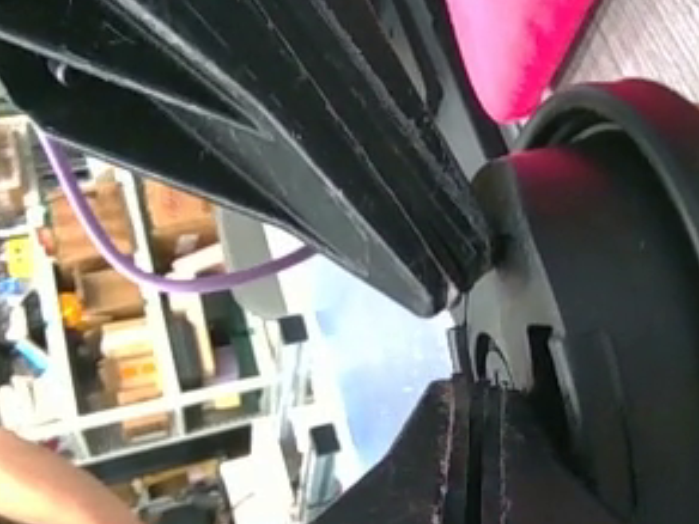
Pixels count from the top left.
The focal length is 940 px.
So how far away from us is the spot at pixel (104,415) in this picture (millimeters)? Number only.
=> 3870
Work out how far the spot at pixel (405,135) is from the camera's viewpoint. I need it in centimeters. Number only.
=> 13.4
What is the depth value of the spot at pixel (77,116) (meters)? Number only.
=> 0.165
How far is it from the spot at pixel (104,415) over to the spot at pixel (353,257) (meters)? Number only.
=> 3.889
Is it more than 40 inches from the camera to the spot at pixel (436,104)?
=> nope
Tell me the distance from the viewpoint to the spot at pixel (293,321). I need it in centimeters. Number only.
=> 93.2
